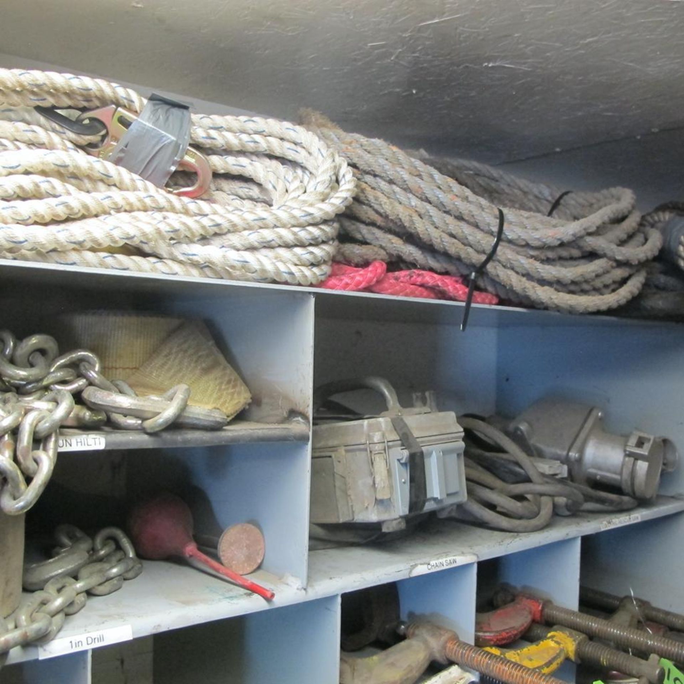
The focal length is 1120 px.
Looking at the gray tool box seen at (384, 461), how wide is it in meters? Just the number.
=> 0.22
For a two-finger grasp, how wide is the red handle tool seen at (176, 538) in meters? Just the number.
=> 0.08
Compute the depth of the red handle tool seen at (176, 538) in camera coordinates. Give it in meters. Just the number.
=> 1.58
Please report the distance between the lens and the gray tool box seen at (384, 461). Give it in meters. Just the number.
=> 1.60
